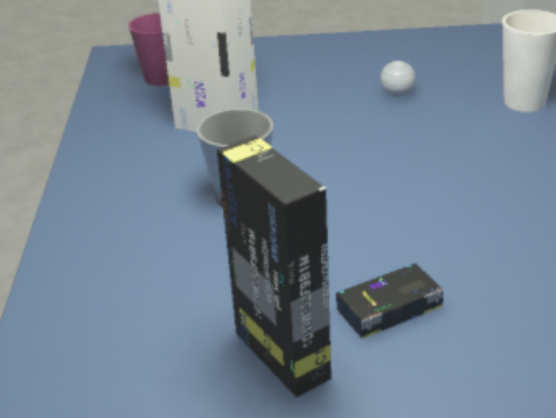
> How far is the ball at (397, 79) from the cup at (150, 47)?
31.0 cm.
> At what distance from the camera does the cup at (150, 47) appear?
113.0 cm.
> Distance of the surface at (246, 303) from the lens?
72.9 cm.
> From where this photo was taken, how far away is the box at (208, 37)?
98.3 cm.
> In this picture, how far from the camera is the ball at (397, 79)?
108.3 cm.
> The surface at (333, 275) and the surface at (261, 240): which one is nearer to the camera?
The surface at (261, 240).
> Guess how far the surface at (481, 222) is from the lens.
88.7 cm.
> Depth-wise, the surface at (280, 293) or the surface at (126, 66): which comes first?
The surface at (280, 293).
